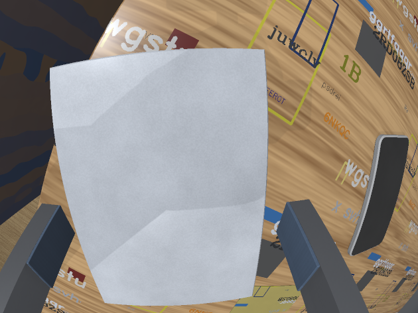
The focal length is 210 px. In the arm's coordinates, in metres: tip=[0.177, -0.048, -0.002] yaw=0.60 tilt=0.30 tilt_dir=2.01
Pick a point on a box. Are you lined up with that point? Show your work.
Box: pixel (166, 171)
Spot straight below the gripper: (171, 205)
Offset right in the image ≈ -0.001 m
Offset up in the image ≈ 0.019 m
Image right, in the arm's axes = (cos(yaw), sin(yaw)) = (cos(0.60), sin(0.60)) = (0.825, 0.565)
Image up, in the arm's axes = (-sin(yaw), cos(yaw)) = (-0.565, 0.825)
Move = offset right * image right + offset up * image up = -0.001 * (0.825, 0.565) + 0.019 * (-0.565, 0.825) = (-0.012, 0.015) m
New position = tip + move = (0.177, -0.048) + (-0.012, 0.015) = (0.165, -0.033) m
Length of the move = sqrt((-0.012)^2 + 0.015^2) = 0.019 m
Lined up (within 0.02 m)? 0.019 < 0.02, so yes
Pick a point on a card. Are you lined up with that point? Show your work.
Card: pixel (267, 300)
Spot straight below the gripper: (171, 205)
Offset right in the image ≈ 0.097 m
Offset up in the image ≈ -0.166 m
Image right, in the arm's axes = (cos(yaw), sin(yaw)) = (cos(0.60), sin(0.60)) = (0.825, 0.565)
Image up, in the arm's axes = (-sin(yaw), cos(yaw)) = (-0.565, 0.825)
Move = offset right * image right + offset up * image up = 0.097 * (0.825, 0.565) + (-0.166) * (-0.565, 0.825) = (0.174, -0.082) m
New position = tip + move = (0.177, -0.048) + (0.174, -0.082) = (0.351, -0.130) m
Length of the move = sqrt(0.174^2 + (-0.082)^2) = 0.192 m
Lined up (within 0.02 m)? 0.192 >= 0.02, so no
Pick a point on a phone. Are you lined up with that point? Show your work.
Phone: pixel (380, 192)
Spot straight below the gripper: (171, 205)
Offset right in the image ≈ 0.222 m
Offset up in the image ≈ -0.039 m, after correcting for the viewing angle (in raw pixels, the point is above the landing spot)
Image right, in the arm's axes = (cos(yaw), sin(yaw)) = (cos(0.60), sin(0.60)) = (0.825, 0.565)
Image up, in the arm's axes = (-sin(yaw), cos(yaw)) = (-0.565, 0.825)
Move = offset right * image right + offset up * image up = 0.222 * (0.825, 0.565) + (-0.039) * (-0.565, 0.825) = (0.205, 0.093) m
New position = tip + move = (0.177, -0.048) + (0.205, 0.093) = (0.382, 0.045) m
Length of the move = sqrt(0.205^2 + 0.093^2) = 0.225 m
Lined up (within 0.02 m)? 0.225 >= 0.02, so no
